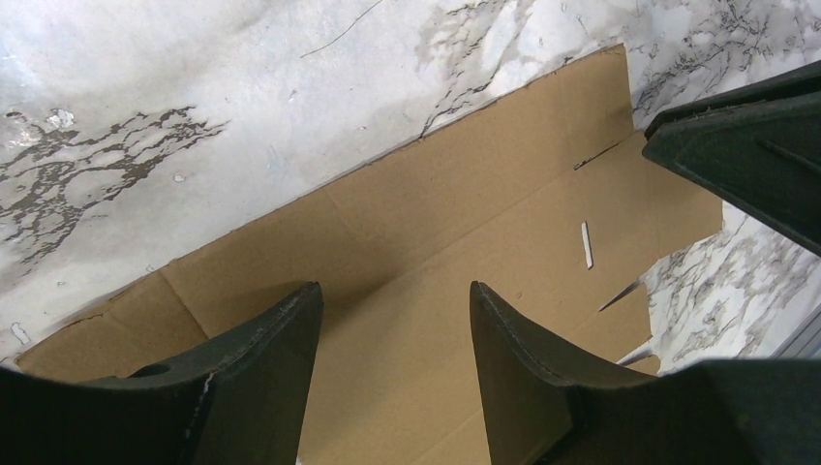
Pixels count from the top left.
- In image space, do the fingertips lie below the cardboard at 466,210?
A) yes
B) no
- A)
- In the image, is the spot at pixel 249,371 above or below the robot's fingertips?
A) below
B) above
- A)
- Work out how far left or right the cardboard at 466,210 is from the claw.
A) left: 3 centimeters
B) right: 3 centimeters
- B)
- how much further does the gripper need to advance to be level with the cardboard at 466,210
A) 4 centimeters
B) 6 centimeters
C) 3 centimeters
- A)
